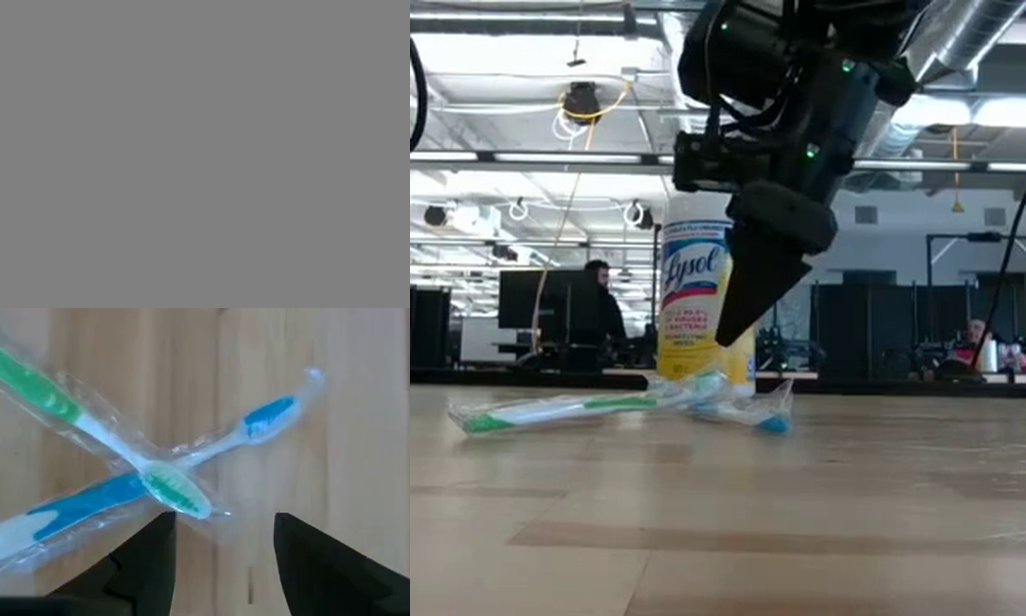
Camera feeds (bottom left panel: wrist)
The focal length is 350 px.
<question>How far off is the green toothbrush near [24, 377] from the fingertips in each gripper direction? In cm, please.</question>
<answer>left: 8.1, up: 3.8, forward: 5.5</answer>
<question>How far forward must the end effector still travel before its fingertips come level with the blue toothbrush near [78, 503]? In cm, please.</question>
<answer>3.4</answer>
<question>Left or right: where is the blue toothbrush near [78, 503] relative to the jaws?</question>
<answer>left</answer>
